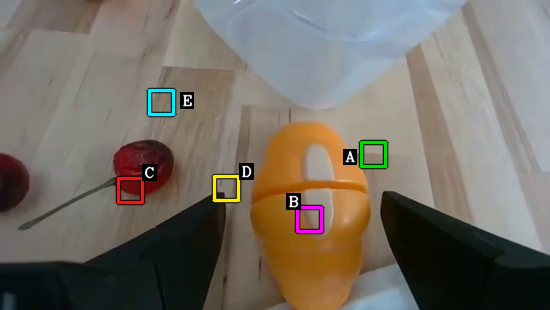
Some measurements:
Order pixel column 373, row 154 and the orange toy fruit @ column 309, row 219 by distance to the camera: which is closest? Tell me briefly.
It looks like the orange toy fruit @ column 309, row 219 is nearer.
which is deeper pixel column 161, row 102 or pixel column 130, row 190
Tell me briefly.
Pixel column 161, row 102 is the more distant one.
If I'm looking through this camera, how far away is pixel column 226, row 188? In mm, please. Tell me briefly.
I'd estimate 122 mm.
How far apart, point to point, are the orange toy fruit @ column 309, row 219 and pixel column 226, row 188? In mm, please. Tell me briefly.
Approximately 49 mm.
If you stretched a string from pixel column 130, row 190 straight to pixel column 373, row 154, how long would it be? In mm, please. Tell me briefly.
I get 107 mm.
